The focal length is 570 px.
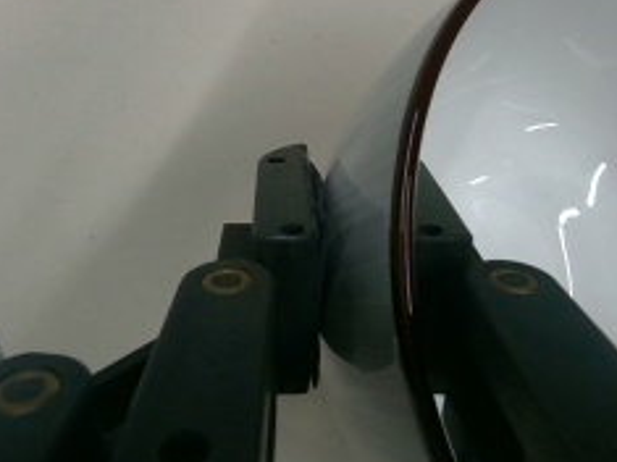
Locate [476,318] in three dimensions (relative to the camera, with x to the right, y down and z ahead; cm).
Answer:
(2.0, 1.0, 6.8)

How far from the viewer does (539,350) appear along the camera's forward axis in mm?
60

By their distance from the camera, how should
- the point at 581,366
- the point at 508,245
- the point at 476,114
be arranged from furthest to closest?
the point at 508,245 > the point at 476,114 > the point at 581,366

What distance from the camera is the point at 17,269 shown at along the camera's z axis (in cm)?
12.9

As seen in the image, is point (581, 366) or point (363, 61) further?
point (363, 61)

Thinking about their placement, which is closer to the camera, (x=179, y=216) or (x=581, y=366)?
(x=581, y=366)

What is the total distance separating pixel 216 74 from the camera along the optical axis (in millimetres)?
141

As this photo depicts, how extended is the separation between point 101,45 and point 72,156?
0.028 m

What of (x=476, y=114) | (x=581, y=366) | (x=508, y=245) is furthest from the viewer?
(x=508, y=245)

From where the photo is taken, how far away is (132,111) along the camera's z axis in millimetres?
136

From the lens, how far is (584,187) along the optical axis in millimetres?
124

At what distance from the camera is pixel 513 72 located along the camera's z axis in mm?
108

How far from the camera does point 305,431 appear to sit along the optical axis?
142 millimetres

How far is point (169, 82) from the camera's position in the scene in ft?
0.454

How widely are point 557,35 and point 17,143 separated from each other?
0.382 ft

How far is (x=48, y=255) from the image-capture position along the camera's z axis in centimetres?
13.1

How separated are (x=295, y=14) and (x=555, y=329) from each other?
0.364ft

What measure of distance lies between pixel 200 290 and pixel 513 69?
0.243 feet

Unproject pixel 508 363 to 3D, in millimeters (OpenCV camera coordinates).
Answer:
(21, 14, 60)

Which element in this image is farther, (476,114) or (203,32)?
(203,32)

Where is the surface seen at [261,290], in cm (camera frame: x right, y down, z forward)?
(-0.6, 0.7, 7.1)

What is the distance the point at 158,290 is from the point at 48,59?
0.199 feet

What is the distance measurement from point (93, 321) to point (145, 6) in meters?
0.077
